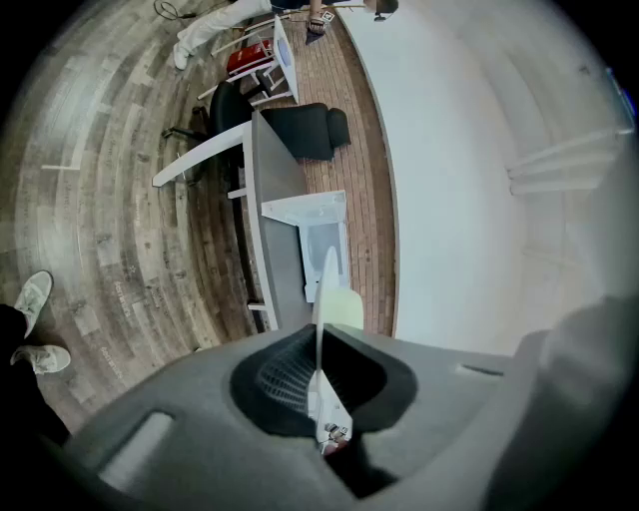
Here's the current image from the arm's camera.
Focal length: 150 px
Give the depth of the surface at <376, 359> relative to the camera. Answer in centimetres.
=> 6.0 cm
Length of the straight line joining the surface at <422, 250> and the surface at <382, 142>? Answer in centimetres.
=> 95.9 cm
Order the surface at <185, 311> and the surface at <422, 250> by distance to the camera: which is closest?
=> the surface at <185, 311>
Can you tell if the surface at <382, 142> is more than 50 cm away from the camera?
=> yes
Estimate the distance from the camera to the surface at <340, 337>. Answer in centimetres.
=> 8.5 cm
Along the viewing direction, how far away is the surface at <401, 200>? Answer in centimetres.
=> 100.6 cm
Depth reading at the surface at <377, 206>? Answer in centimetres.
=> 115.8 cm
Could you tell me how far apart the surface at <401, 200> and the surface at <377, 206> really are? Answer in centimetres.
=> 20.3 cm
